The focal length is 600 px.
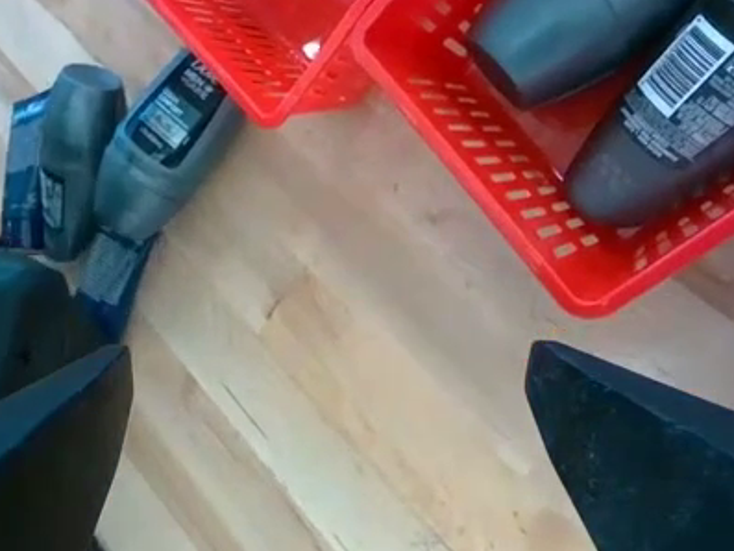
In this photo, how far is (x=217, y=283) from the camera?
29.6 cm

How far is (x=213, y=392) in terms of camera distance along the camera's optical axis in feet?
0.987

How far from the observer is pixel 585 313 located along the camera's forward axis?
0.163m

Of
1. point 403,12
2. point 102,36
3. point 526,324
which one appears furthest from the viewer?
point 102,36

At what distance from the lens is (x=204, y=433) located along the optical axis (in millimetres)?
305

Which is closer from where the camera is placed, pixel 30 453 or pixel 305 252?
pixel 30 453

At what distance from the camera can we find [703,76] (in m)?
0.169

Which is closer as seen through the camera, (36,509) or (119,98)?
(36,509)

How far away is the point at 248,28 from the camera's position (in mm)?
261

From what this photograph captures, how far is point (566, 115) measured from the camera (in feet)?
0.701

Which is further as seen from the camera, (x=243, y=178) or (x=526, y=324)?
(x=243, y=178)

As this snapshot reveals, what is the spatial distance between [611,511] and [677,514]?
1.3 centimetres

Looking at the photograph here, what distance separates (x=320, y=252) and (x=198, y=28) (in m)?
0.105

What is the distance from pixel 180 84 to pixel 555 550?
9.45 inches

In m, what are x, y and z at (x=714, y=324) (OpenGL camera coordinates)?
(0.108, -0.015, -0.203)

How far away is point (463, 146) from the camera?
7.30 inches

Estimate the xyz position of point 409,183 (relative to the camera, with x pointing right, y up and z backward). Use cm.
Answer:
(1.6, 3.7, -24.7)

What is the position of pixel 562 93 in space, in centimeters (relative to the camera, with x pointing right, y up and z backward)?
(5.8, 5.5, -18.9)

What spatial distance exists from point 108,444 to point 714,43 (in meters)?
0.172

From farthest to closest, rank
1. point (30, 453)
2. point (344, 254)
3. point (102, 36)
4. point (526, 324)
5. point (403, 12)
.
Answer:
point (102, 36)
point (344, 254)
point (526, 324)
point (403, 12)
point (30, 453)

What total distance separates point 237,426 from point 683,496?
24.4 cm

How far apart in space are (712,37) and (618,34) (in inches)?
0.88

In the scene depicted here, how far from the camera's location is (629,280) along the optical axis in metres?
0.159
